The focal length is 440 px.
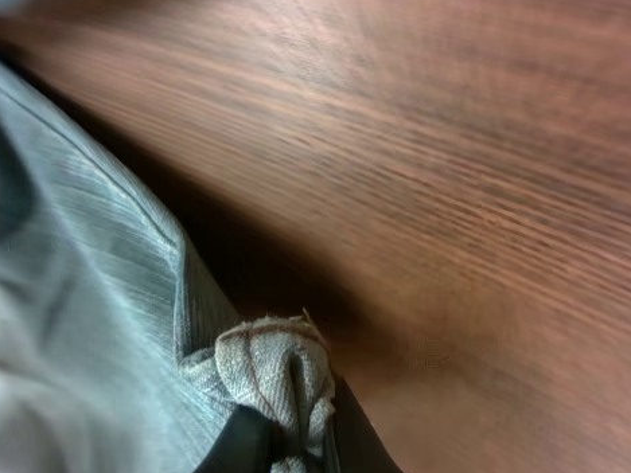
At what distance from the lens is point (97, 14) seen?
0.494ft

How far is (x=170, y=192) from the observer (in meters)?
0.15

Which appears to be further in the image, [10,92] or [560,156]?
[10,92]

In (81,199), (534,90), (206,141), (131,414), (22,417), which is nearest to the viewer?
(534,90)

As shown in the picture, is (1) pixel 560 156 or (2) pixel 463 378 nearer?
(1) pixel 560 156

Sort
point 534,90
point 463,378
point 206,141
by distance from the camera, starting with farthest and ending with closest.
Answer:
1. point 206,141
2. point 463,378
3. point 534,90

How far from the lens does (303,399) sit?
0.08 meters

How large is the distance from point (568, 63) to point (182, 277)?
0.396ft

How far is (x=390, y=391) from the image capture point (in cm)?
13.0

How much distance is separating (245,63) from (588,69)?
0.283 ft

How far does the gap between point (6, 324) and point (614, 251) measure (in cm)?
26.8

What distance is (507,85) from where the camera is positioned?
9.6 centimetres

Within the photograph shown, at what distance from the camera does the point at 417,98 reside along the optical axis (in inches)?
4.17

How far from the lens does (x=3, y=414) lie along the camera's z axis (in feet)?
0.81

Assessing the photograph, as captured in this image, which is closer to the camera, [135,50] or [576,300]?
[576,300]

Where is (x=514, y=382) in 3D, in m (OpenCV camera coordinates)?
(0.051, 0.037, 0.112)

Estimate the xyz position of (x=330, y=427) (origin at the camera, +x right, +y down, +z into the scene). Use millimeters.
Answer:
(2, 31, 70)

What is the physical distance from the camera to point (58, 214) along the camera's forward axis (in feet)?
0.59

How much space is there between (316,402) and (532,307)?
0.06 metres

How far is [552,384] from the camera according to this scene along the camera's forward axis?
0.352ft

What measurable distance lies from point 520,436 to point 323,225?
3.01 inches

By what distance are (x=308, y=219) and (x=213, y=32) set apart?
63 millimetres

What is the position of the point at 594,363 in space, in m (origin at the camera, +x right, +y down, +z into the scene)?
(0.064, 0.029, 0.102)
